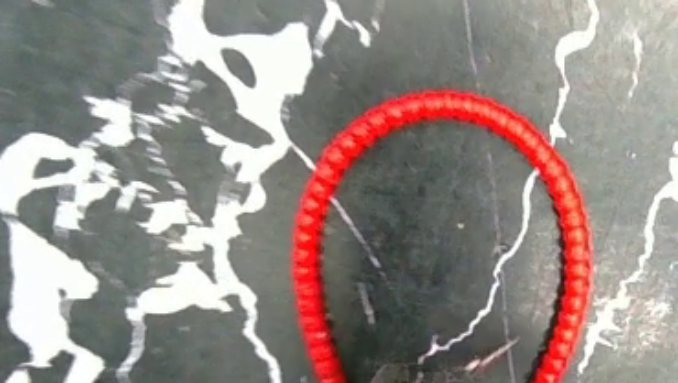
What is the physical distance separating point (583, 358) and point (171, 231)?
9.4 centimetres

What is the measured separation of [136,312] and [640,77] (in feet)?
0.39

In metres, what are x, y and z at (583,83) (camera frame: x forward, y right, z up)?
(0.158, 0.049, 0.022)

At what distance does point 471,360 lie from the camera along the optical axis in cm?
17.3

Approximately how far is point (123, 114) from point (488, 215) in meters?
0.08

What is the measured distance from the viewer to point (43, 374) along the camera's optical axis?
188 mm

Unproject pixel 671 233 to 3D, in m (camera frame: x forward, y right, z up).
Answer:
(0.161, 0.071, -0.009)

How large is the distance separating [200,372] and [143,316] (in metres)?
0.02

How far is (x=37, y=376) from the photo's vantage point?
0.19m

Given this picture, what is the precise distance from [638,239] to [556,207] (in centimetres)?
2.0

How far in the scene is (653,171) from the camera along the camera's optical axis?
0.16m

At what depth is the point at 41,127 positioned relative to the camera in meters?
0.18

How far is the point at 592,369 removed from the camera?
169 millimetres

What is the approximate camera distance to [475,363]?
0.568 feet

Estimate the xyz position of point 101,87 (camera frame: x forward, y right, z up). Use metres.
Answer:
(0.172, -0.047, 0.020)

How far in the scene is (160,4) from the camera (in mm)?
167

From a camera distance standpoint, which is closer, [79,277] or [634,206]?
[634,206]

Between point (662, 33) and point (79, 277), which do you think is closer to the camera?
point (662, 33)

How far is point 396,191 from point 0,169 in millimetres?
82

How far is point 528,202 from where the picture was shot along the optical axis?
0.539 feet

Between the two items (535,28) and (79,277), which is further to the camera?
(79,277)
